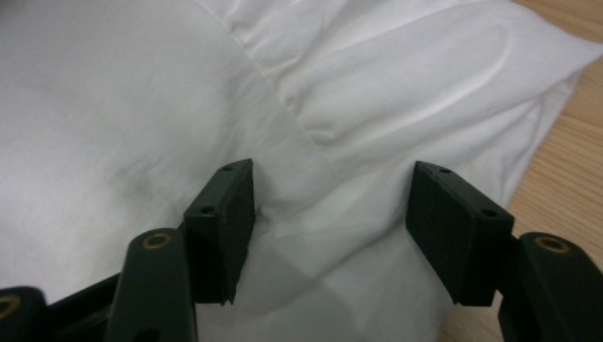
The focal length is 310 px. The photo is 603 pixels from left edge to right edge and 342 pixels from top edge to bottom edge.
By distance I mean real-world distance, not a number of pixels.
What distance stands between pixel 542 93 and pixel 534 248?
7.5 cm

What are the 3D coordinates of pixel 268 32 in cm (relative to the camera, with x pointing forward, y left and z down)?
(13.7, 1.5, -6.1)

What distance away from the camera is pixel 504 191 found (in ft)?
0.35

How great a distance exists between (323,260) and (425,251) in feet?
0.10

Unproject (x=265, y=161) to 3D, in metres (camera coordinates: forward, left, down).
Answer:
(0.117, 0.013, -0.003)

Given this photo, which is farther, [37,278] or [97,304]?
[37,278]

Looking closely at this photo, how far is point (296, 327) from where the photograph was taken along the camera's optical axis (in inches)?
3.73

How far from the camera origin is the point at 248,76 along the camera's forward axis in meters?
0.13

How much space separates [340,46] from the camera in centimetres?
12.8

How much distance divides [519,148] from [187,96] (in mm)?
130

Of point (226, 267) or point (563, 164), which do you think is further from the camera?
point (563, 164)

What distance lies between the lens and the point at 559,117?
11.2 centimetres

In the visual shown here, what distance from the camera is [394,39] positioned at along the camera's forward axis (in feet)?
0.41

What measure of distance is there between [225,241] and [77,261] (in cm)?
7.3

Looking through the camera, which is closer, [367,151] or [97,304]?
[97,304]

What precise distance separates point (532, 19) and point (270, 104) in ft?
0.35

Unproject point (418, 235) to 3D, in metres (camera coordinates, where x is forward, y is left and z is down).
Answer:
(0.092, -0.035, 0.019)

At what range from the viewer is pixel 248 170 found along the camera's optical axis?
0.311 feet

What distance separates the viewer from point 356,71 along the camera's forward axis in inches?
4.79

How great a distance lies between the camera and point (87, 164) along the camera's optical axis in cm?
12.1

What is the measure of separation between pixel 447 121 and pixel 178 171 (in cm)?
10.2
